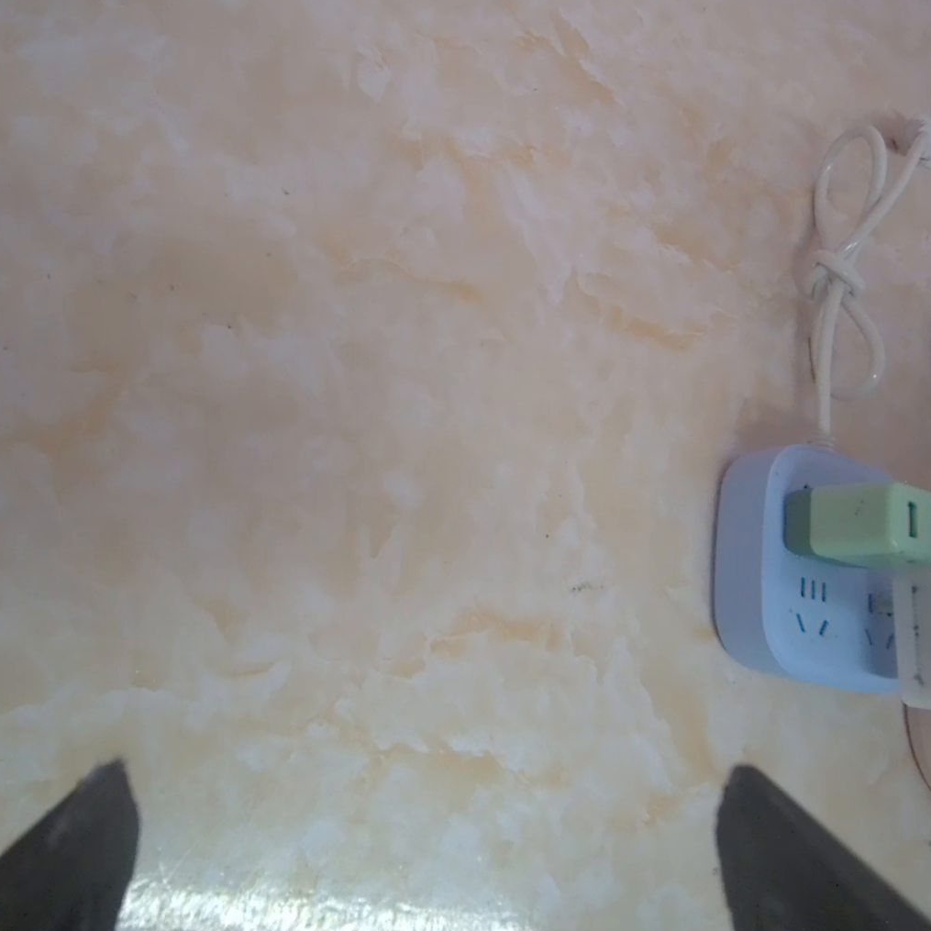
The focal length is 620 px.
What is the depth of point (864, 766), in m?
0.306
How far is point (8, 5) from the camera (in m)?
0.218
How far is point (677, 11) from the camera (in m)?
0.337
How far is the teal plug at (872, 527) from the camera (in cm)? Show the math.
Real size ≈ 3.1 cm
Edge pixels: (870, 482), (874, 567)
Apparent size = sqrt((874 - 870)^2 + (567 - 482)^2) = 85 px
Depth = focal length * real size / apparent size = 620 * 3.1 / 85 = 22.6 cm
